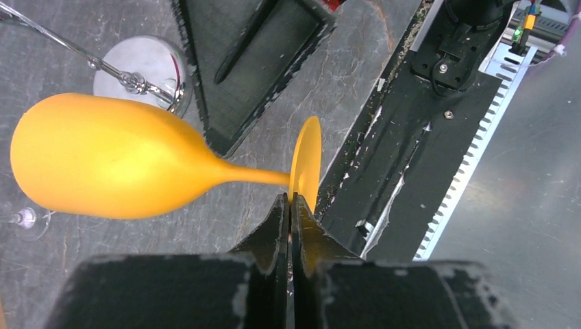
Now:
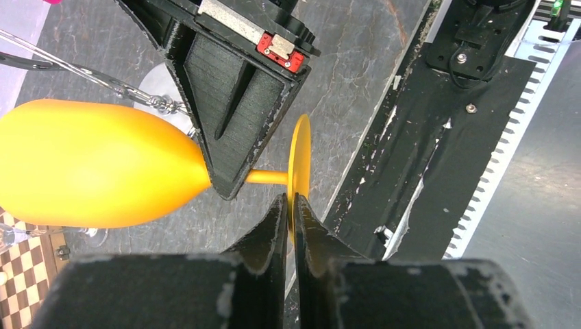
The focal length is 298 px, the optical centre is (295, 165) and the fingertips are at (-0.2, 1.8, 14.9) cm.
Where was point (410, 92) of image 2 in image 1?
[394, 95]
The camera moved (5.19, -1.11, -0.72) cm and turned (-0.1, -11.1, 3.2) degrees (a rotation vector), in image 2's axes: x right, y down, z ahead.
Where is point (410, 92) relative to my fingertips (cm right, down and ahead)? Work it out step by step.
In image 1: (394, 95)
Lens distortion: small
With the camera's turn undone = (394, 95) rotated by (0.1, 11.1, -3.2) degrees = (459, 81)
Disparity in x = 459 − 410 = 49 px
Pixels from centre = 459 − 295 = 164 px
Depth = (focal length × move right − pixels from centre × move ahead) ÷ disparity = (298 × 5.19 − 164 × (-0.72)) ÷ 49 = (1546.62 − (-118.08)) ÷ 49 = 1664.7 ÷ 49 = 34.0 cm
Right of the camera = (x − centre x) × depth ÷ focal length = (410 − 295) × 34.0 ÷ 298 = 13.1 cm
Down from the camera = (y − centre y) × depth ÷ focal length = (92 − 165) × 34.0 ÷ 298 = -8.3 cm
From the fingertips = (right, down, depth) − fingertips = (13.1, -8.3, 34.0) − (-0.2, 1.8, 14.9) = (13.3, -10.1, 19.1) cm
If I closed now, would that point be between the fingertips? no
